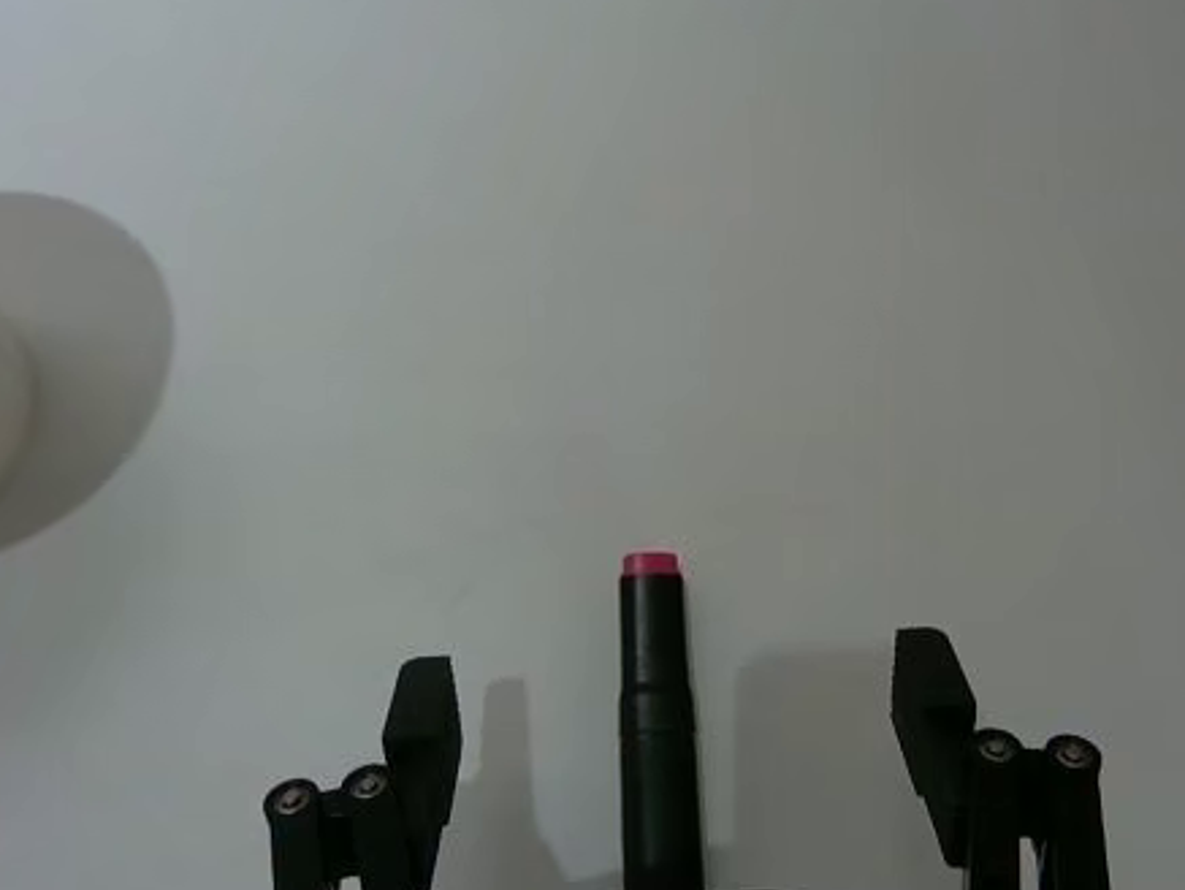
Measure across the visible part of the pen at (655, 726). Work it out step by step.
Physical span ~ 1.6 cm
Endpoints: (618, 727), (694, 725)
Span in pixels = sqrt((694 - 618)**2 + (727 - 725)**2) = 76 px
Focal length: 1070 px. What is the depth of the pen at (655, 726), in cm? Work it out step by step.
Depth = focal length * physical span / span in pixels = 1070 * 1.6 / 76 = 22.5 cm
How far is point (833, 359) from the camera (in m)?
0.275
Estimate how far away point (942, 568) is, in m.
0.257
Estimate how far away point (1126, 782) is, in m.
0.243
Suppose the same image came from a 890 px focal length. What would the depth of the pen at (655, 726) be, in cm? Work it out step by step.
Depth = focal length * physical span / span in pixels = 890 * 1.6 / 76 = 18.7 cm
